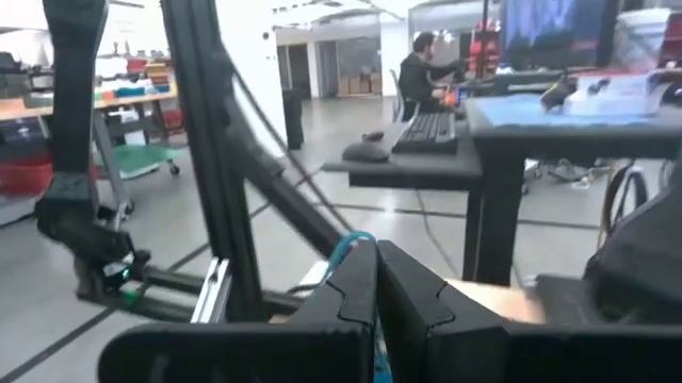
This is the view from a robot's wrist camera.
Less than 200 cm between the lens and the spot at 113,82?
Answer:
nope
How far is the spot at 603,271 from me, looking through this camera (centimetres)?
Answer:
24.8 cm
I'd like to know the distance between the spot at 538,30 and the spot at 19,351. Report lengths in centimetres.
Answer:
225.1 cm
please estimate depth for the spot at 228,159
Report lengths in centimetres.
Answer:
29.5 cm
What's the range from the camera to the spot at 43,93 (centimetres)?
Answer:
237.6 cm
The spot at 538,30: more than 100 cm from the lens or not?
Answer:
nope
